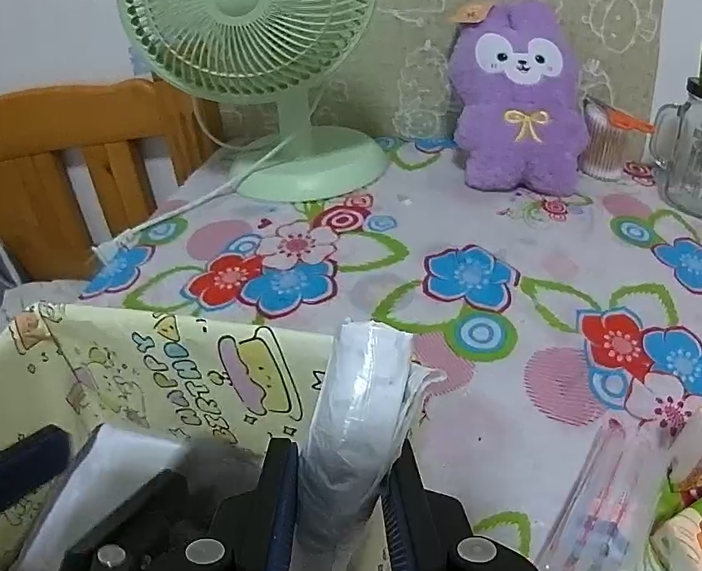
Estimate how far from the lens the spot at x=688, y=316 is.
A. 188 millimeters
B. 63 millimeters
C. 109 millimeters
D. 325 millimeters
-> D
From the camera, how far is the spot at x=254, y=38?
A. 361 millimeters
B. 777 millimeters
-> A
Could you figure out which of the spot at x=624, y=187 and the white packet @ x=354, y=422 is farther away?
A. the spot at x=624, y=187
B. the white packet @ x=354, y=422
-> A
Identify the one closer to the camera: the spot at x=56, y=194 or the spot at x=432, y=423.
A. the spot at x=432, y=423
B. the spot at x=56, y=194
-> A
